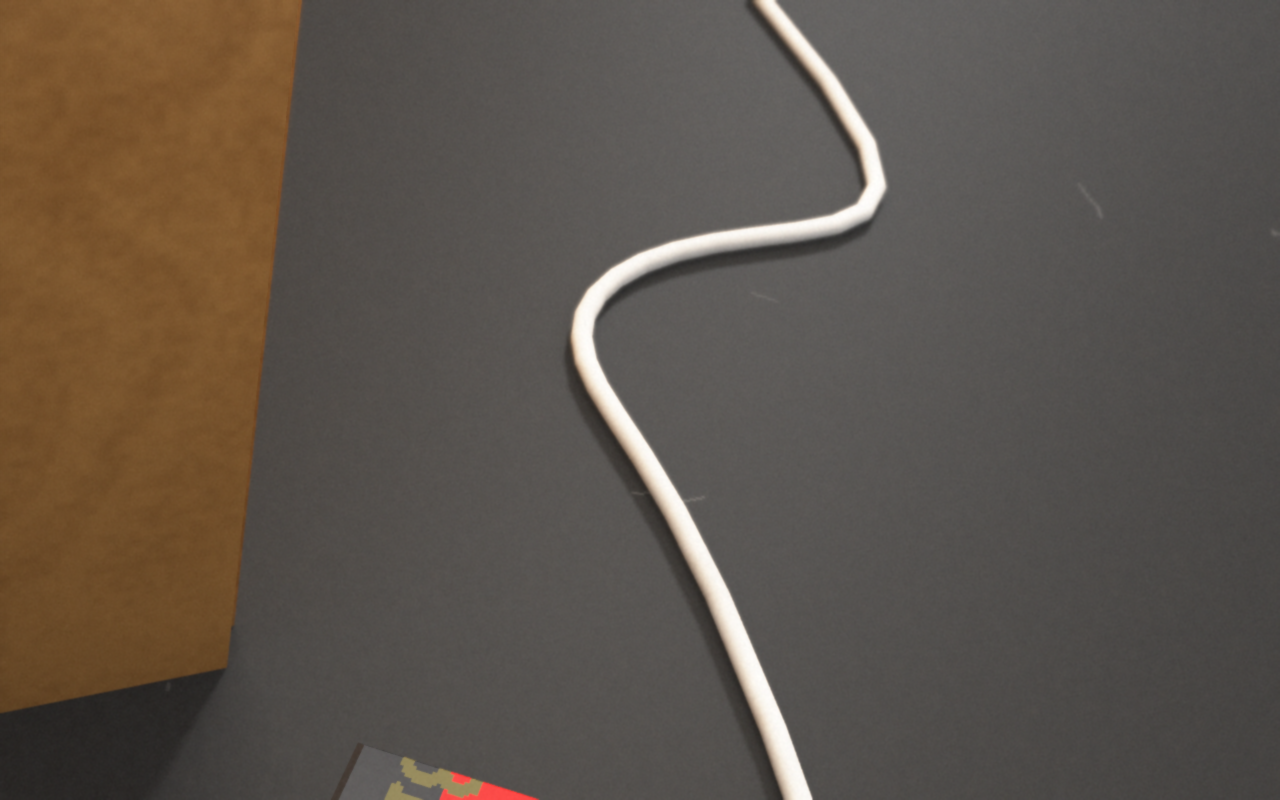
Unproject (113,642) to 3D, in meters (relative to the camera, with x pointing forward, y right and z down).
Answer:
(0.268, -0.072, 0.033)

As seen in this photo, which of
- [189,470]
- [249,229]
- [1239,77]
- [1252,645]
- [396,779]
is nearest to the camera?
[396,779]

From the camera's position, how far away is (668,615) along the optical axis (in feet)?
1.011

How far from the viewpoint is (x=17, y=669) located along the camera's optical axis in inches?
10.34

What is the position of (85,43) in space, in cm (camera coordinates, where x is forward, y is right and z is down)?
(20.9, -5.9, -3.8)

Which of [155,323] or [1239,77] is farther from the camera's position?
[1239,77]

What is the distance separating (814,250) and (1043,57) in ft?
0.421

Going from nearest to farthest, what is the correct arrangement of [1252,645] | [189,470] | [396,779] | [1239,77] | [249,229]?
1. [396,779]
2. [249,229]
3. [189,470]
4. [1252,645]
5. [1239,77]

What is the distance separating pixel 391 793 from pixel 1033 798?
0.466 feet

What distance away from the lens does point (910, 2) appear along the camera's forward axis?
1.660 ft

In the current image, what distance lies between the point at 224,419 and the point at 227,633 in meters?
0.040

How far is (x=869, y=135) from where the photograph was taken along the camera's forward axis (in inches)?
17.22

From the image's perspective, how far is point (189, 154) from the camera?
8.80 inches

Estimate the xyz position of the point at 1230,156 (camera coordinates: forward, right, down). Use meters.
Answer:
(0.474, 0.143, -0.059)

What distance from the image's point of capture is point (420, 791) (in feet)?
0.591

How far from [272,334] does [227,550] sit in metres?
0.084

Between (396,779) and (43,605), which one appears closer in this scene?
(396,779)

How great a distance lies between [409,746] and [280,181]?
84 millimetres

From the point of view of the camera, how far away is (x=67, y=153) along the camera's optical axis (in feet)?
0.710

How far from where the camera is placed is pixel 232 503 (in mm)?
261

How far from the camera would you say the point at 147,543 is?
0.259 m

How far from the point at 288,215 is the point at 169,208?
14.7 cm

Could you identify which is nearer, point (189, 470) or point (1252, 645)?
point (189, 470)
